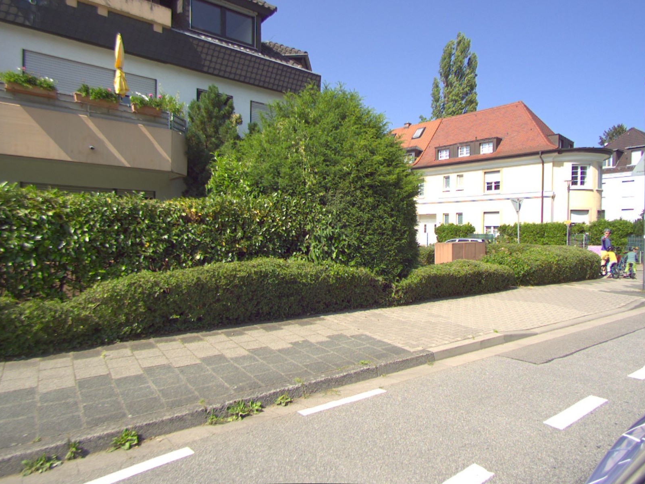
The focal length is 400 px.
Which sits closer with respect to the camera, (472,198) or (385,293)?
(385,293)

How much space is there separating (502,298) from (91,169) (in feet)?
32.8

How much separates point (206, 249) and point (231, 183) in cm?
183

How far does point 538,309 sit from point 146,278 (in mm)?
7413

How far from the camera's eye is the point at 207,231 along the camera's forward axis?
644 centimetres

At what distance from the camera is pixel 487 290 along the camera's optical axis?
984 centimetres

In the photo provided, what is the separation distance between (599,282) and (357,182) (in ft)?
30.2

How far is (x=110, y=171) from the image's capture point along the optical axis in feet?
31.7

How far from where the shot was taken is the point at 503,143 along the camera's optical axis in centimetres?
3191

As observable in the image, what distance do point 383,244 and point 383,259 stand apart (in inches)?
11.6

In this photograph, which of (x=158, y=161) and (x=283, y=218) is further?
(x=158, y=161)

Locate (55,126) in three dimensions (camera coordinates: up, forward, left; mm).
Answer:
(2125, 7538, 5115)

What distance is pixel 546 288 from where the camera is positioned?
10785 mm

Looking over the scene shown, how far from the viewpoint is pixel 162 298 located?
212 inches

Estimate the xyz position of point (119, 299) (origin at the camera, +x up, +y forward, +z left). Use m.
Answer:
(-0.71, 5.10, 2.60)

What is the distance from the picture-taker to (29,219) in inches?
201

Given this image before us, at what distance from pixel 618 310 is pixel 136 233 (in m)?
9.58

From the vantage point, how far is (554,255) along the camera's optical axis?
39.5 feet

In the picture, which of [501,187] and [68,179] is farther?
[501,187]

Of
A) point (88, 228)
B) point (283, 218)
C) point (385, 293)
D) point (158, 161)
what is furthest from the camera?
point (158, 161)

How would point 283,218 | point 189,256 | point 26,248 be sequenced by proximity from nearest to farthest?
point 26,248, point 189,256, point 283,218

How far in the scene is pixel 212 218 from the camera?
21.3 feet

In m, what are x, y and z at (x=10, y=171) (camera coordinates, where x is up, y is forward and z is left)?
(1.47, 8.52, 6.77)
